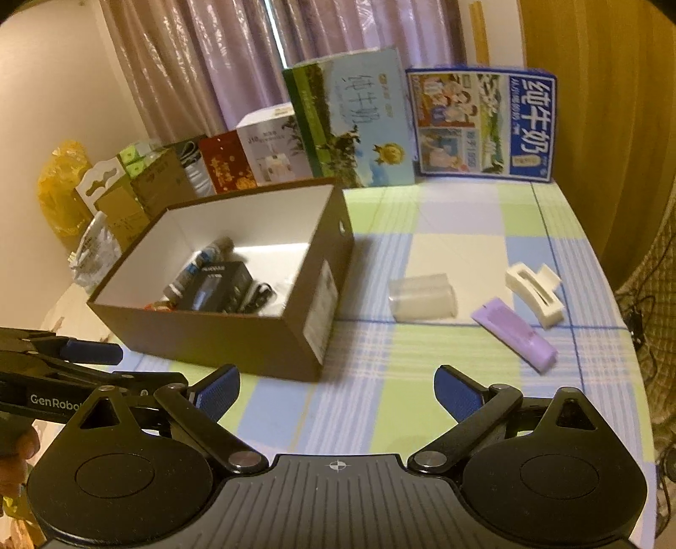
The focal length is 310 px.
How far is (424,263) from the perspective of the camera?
0.429 m

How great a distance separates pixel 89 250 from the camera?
94.3 cm

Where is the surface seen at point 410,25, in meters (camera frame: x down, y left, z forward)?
(-1.162, -0.318, 0.980)

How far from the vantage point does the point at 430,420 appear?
0.915ft

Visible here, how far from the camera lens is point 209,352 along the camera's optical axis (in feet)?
1.129

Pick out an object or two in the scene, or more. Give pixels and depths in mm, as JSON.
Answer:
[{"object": "purple tube", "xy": [513, 332], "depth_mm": 301}]

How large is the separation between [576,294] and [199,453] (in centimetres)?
43.7

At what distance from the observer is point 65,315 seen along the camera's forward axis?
3.643ft

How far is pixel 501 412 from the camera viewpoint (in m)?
0.072

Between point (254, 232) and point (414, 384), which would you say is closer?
point (414, 384)

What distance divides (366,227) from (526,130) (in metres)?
0.361

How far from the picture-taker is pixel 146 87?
4.463ft

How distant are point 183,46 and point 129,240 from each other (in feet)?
3.490

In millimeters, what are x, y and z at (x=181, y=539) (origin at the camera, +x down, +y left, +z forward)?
(38, 24, 33)

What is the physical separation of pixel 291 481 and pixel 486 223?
0.501m

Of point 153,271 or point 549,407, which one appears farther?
point 153,271

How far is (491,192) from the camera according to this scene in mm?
515

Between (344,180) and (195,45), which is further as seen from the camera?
(195,45)
